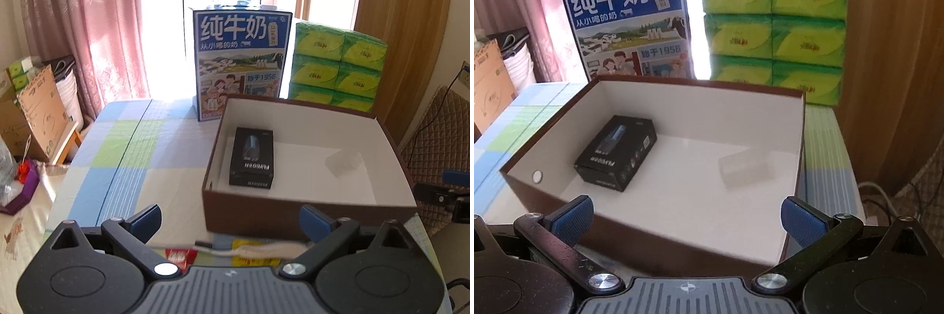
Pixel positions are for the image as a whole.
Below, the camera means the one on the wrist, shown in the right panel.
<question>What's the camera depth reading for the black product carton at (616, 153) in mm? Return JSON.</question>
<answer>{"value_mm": 418}</answer>
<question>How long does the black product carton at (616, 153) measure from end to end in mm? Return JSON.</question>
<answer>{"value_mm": 132}</answer>
